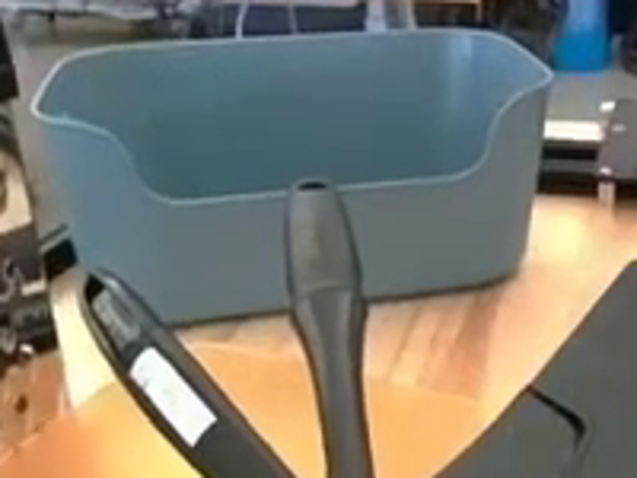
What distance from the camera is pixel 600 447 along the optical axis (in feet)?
0.216

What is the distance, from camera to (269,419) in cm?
39.3

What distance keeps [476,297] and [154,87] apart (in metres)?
0.250

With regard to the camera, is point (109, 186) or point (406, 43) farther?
point (406, 43)

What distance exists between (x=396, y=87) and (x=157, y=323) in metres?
0.350

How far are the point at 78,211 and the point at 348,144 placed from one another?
211 millimetres

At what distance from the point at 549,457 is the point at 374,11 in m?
2.326

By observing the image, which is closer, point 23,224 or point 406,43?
point 23,224

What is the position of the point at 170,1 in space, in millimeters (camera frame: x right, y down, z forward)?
(-288, -482, 2183)

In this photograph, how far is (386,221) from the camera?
560 mm

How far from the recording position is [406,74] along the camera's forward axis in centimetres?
70.4

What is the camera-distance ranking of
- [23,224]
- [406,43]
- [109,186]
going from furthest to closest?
[406,43] > [109,186] > [23,224]

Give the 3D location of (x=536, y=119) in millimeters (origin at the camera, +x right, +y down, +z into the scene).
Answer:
(121, -66, 567)

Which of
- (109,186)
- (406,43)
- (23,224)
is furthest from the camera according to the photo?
(406,43)

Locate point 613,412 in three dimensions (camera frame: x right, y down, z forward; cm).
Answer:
(2.0, 1.2, 7.0)

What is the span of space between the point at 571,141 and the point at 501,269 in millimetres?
228

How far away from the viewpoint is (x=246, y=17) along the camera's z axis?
236.8cm

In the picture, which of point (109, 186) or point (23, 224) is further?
point (109, 186)

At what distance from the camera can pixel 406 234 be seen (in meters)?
0.567

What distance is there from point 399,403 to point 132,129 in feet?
1.196

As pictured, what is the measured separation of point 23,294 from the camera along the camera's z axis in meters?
0.387

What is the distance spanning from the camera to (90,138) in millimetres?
535

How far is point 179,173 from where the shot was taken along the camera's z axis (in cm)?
70.3
